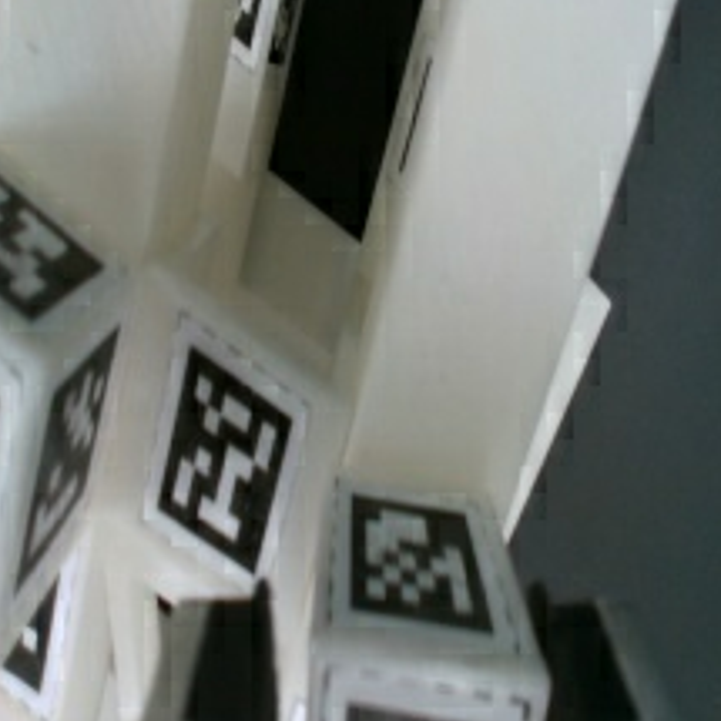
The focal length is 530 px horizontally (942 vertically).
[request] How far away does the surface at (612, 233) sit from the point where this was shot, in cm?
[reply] 18.8 cm
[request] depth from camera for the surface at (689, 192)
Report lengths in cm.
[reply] 18.6 cm
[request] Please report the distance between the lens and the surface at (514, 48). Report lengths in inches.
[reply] 3.1 in
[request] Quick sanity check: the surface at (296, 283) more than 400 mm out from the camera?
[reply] no
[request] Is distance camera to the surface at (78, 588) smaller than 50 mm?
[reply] no
